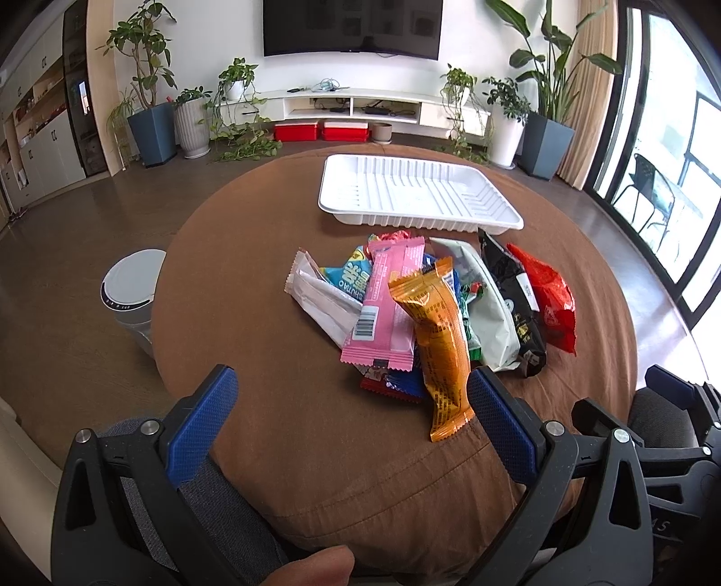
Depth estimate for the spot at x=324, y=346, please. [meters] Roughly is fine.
0.24 m
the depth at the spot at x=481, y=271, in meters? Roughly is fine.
0.25 m
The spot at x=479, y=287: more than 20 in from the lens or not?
nope
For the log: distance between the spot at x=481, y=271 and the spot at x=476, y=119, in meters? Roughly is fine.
1.98 m
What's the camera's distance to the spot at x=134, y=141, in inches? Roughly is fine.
69 in
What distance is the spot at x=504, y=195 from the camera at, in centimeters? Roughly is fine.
47 cm
